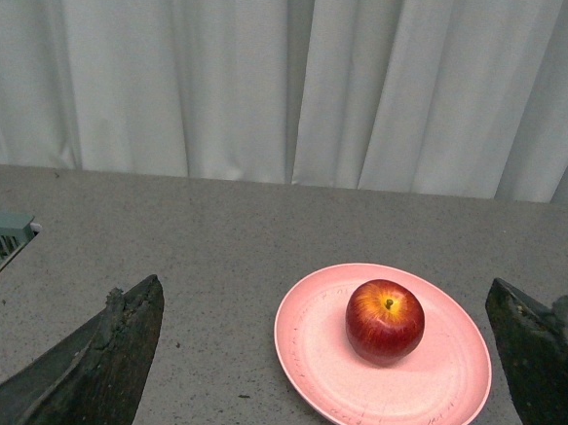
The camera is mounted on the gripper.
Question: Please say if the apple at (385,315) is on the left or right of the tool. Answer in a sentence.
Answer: Compared with the jaws, the apple at (385,315) is off to the right.

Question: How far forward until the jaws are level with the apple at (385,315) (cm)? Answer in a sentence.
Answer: Ignoring sideways offset, the apple at (385,315) is ahead of the fingertips along the gripper's axis by 20.1 cm.

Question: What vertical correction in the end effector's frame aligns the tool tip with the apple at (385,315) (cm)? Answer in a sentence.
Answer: The up/down offset of the apple at (385,315) from the tool axis, in the tool frame, is 20.4 cm down.

